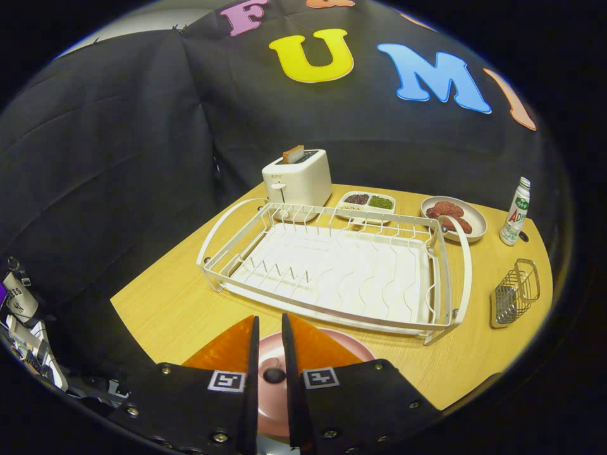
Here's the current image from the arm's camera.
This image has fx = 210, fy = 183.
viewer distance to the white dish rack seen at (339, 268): 380 millimeters
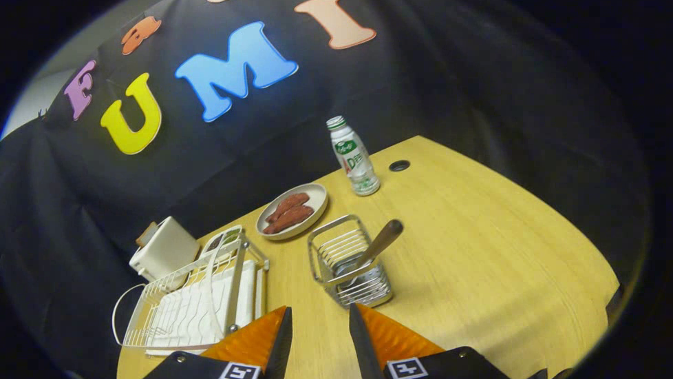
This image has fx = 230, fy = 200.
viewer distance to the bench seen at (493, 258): 225 millimeters
